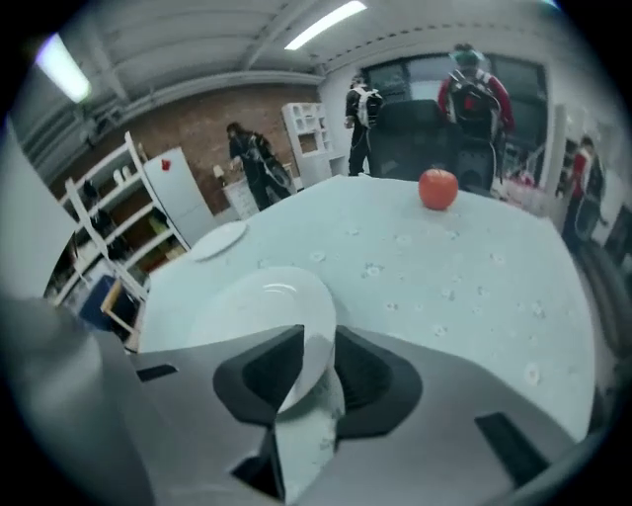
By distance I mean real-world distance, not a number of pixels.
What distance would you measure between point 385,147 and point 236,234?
2.845ft

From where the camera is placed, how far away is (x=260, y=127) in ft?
7.341

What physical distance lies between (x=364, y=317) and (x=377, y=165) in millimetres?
911

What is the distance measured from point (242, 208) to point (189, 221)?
826mm

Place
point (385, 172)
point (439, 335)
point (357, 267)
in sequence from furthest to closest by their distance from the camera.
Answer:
point (385, 172) → point (357, 267) → point (439, 335)

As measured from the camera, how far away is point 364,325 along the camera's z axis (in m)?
0.130

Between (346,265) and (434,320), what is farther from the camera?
(346,265)

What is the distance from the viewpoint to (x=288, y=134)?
264.1cm

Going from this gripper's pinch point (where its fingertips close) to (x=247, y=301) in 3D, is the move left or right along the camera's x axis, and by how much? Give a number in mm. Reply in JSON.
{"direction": "left", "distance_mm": 84}

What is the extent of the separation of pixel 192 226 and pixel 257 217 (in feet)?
6.777

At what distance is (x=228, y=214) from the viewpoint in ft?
8.194

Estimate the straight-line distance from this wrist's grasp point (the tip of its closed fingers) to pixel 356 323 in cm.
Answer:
5.2

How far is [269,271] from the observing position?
7.51 inches

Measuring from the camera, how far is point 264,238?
299 millimetres

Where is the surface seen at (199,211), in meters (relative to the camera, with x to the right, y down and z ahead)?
(-1.659, -0.573, 1.691)

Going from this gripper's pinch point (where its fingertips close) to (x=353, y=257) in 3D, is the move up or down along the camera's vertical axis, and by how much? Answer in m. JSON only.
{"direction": "up", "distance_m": 0.048}

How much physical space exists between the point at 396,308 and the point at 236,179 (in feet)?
10.156

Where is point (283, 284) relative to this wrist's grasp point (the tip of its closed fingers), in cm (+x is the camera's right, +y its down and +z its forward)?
(-3.7, -1.6, 6.9)

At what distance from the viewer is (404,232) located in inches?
8.64

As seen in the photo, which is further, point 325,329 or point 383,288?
point 383,288

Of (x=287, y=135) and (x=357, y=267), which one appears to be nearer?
(x=357, y=267)

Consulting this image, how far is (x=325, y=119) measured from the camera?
9.220 feet

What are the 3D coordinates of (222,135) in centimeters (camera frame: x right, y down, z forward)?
(-167.1, -201.2, 188.5)

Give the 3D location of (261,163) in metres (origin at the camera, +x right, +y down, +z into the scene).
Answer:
(-0.749, -1.139, 1.649)

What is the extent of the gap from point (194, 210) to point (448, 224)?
245.4 centimetres

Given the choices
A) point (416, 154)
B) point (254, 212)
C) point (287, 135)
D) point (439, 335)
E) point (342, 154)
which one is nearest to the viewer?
point (439, 335)

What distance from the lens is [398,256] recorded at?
0.186 m
